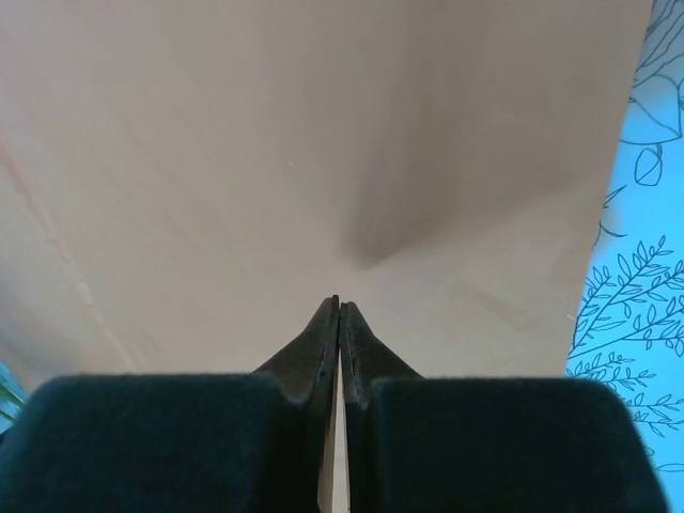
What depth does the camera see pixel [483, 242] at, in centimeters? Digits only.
13.5
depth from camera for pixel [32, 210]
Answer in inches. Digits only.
9.9
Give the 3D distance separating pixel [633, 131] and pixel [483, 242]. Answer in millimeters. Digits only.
49
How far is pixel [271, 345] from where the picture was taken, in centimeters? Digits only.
22.1
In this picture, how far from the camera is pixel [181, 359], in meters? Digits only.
0.276
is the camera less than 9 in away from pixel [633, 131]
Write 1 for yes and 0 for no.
1
